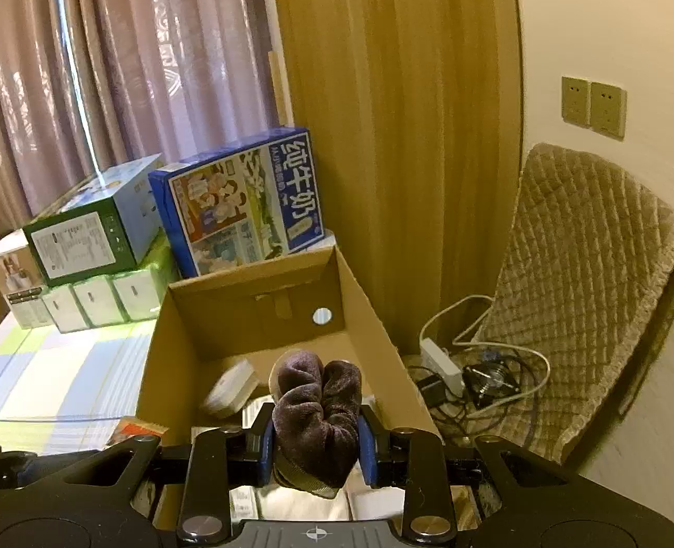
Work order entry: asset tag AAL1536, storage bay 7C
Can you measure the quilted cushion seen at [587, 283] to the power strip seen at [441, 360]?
35 centimeters
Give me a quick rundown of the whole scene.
A black two-jaw gripper is holding a dark, velvety item over an open cardboard box with some things inside. Cartons and wrapped packs sit on a checked cloth to the left, in front of curtains. On the right there's a quilted pad against the wall, with a power strip and tangled cables beside it.
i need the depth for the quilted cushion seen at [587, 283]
56 centimeters
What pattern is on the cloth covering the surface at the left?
It has a plaid pattern of blue, white and yellow-green.
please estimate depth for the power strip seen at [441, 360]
79 centimeters
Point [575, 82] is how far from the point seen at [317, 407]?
74 centimeters
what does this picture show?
A gripper holding a soft, dark purplish-brown fabric item above an open cardboard box in a home interior.
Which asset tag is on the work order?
The asset tag is AAL1536.
